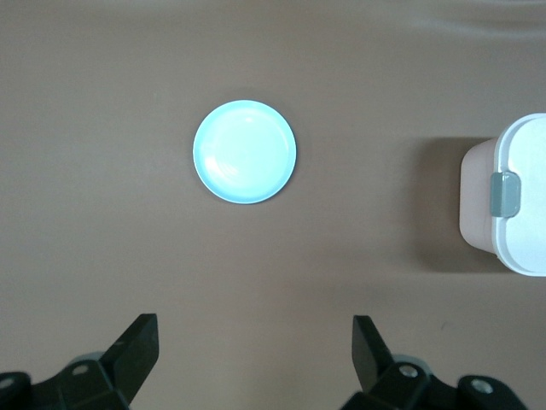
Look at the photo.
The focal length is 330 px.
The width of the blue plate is 7.3 inches.
